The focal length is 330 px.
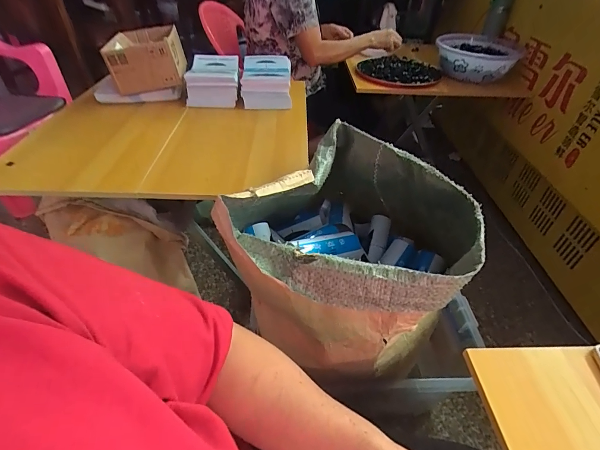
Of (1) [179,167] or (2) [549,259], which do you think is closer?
(1) [179,167]

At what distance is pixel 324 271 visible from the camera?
0.356 meters

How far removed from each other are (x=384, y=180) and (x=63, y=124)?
98.8cm

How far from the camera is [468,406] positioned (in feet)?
2.853

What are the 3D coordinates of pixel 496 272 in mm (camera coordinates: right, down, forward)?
(698, 170, 1186)

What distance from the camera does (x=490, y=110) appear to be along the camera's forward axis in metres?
1.625

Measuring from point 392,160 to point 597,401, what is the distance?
14.04 inches

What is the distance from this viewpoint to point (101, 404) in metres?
0.148

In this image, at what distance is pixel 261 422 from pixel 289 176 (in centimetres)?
29.9

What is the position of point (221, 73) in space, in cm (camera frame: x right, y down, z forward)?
(-20.7, -39.7, 87.5)

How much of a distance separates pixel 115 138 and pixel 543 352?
41.18 inches

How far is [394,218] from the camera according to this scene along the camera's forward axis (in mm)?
620

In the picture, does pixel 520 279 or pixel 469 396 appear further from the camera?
pixel 520 279

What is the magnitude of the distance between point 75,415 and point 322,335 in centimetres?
31.2

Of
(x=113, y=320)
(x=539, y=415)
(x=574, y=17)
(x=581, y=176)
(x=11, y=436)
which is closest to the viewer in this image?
(x=11, y=436)

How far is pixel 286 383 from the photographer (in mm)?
279

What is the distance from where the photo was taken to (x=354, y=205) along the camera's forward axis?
0.637m

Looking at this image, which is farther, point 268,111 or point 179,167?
point 179,167

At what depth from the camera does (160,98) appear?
844mm

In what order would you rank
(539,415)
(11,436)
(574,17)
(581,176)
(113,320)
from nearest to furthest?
(11,436), (113,320), (539,415), (581,176), (574,17)

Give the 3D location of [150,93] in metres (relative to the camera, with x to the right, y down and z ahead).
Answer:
(-0.374, -0.328, 0.832)

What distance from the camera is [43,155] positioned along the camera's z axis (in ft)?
3.423

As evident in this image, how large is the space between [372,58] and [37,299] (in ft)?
4.662
